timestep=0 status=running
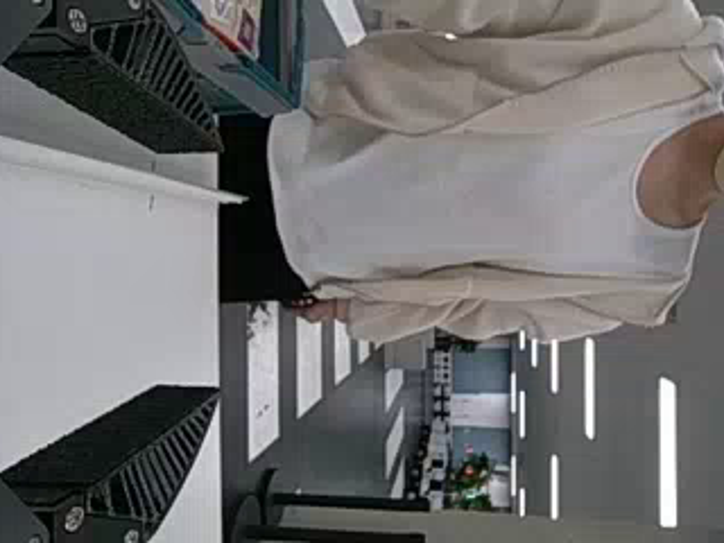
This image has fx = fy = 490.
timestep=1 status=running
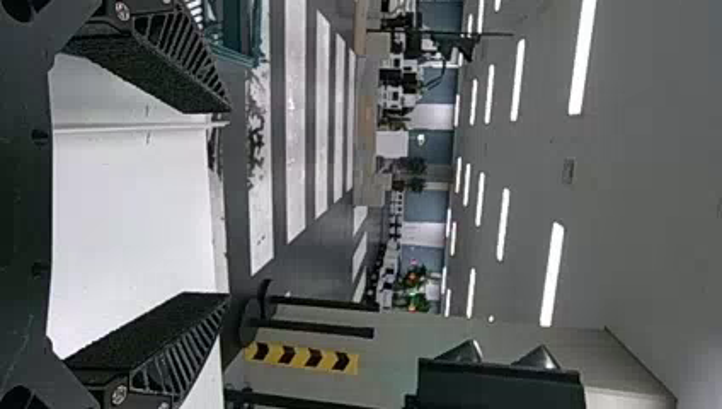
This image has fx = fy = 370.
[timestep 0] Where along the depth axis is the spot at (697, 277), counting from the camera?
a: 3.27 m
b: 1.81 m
a
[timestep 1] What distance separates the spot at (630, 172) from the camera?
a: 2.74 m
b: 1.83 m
a
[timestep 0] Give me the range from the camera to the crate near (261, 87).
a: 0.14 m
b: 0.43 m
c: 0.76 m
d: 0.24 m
b
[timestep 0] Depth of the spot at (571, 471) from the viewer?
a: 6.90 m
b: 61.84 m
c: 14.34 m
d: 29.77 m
a
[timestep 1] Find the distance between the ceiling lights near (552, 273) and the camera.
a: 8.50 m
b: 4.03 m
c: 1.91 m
b
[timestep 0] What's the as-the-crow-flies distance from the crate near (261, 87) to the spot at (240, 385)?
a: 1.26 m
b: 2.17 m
b
